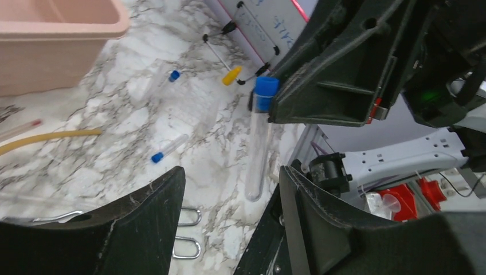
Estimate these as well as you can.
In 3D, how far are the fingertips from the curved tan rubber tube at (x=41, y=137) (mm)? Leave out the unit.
296
